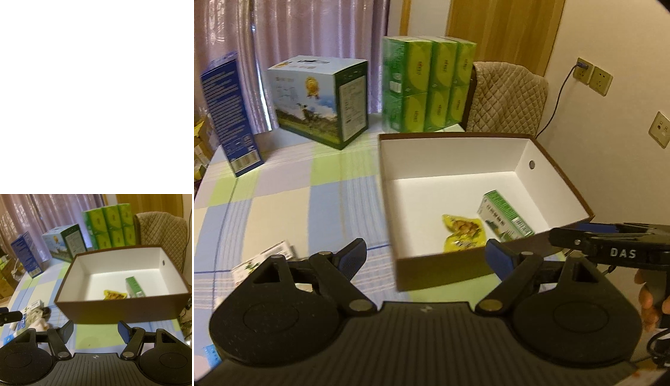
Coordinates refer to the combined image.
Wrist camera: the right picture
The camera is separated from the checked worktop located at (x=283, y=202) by 39.2 cm.
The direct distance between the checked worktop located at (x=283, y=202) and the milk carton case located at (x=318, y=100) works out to 24.2 cm.
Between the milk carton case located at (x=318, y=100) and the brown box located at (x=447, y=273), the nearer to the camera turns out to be the brown box.
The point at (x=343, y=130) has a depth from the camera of 50.0 cm.
